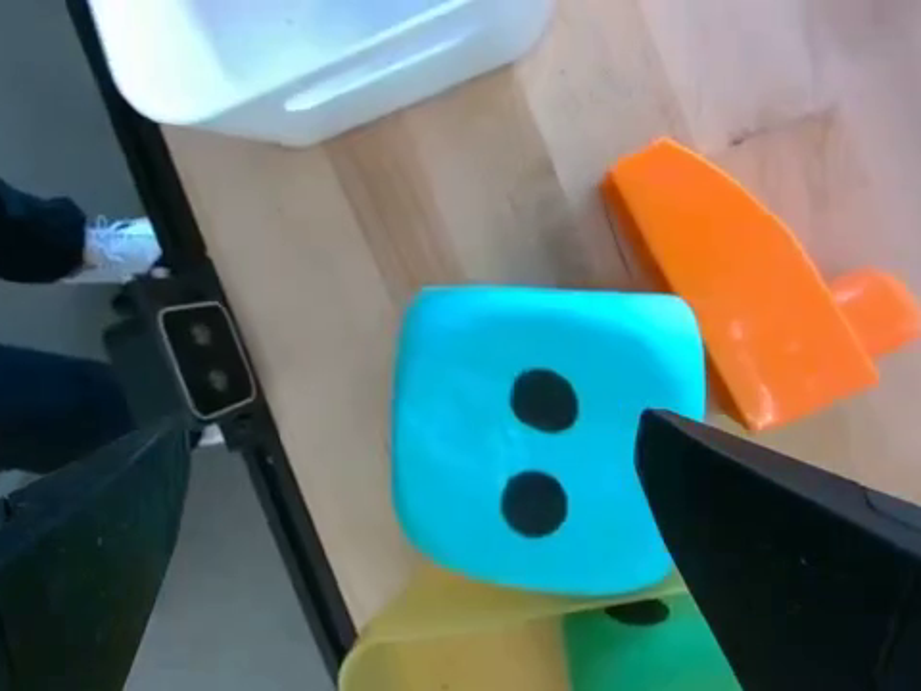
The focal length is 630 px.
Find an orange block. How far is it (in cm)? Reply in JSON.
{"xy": [797, 333], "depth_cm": 18.5}
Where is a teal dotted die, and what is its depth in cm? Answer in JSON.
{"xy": [536, 365], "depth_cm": 16.0}
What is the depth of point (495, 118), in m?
0.231
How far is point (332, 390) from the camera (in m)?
0.259
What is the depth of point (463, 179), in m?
0.236
